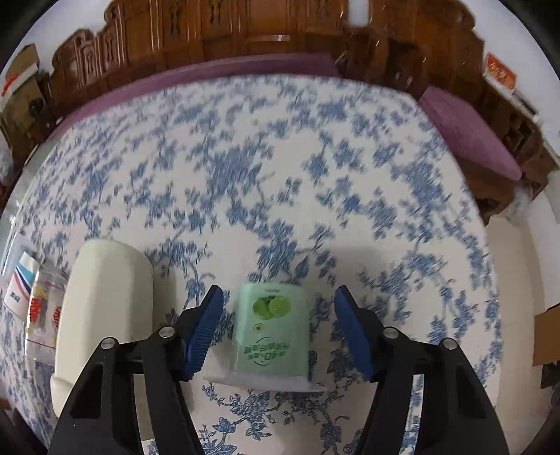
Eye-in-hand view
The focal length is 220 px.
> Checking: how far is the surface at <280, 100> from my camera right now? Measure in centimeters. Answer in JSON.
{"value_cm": 29.8}
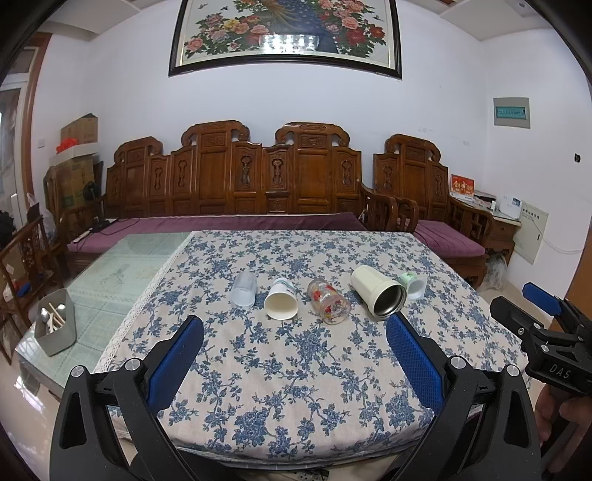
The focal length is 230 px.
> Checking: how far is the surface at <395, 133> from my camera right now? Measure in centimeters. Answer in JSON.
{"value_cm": 145.9}
